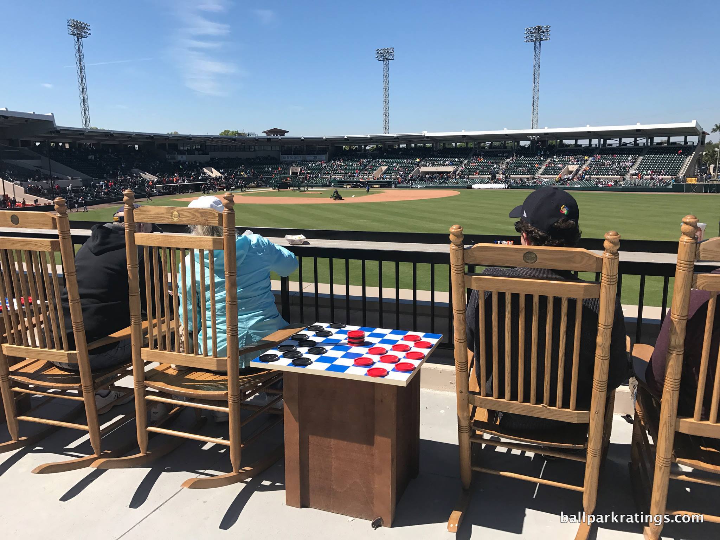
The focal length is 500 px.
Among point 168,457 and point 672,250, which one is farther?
point 672,250

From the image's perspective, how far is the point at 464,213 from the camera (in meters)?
24.8

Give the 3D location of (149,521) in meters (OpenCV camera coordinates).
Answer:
(-1.09, 1.31, 2.59)

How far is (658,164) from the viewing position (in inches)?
2110

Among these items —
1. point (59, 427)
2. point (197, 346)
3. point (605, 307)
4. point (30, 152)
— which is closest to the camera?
point (605, 307)

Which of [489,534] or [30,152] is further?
[30,152]

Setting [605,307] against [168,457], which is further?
[168,457]

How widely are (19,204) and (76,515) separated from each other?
36894 millimetres

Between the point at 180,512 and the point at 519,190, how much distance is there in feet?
150

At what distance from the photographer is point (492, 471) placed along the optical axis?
256 centimetres

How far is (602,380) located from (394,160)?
69.3 m

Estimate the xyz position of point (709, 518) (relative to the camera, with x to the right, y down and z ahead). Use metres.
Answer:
(1.52, 1.07, 2.16)

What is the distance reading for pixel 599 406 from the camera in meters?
2.23

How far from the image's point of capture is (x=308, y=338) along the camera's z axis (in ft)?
9.96

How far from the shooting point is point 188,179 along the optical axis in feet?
187

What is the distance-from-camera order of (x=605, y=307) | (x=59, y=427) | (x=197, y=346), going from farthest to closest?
1. (x=59, y=427)
2. (x=197, y=346)
3. (x=605, y=307)

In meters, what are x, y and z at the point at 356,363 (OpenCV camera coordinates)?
(-0.02, 0.48, 2.57)

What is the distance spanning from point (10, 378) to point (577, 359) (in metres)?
3.45

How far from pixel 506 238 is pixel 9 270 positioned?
377cm

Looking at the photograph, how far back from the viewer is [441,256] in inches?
150

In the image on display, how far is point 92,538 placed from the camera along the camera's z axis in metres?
2.46

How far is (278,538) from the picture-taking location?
2.44 meters

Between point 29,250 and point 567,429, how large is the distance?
3.18 m
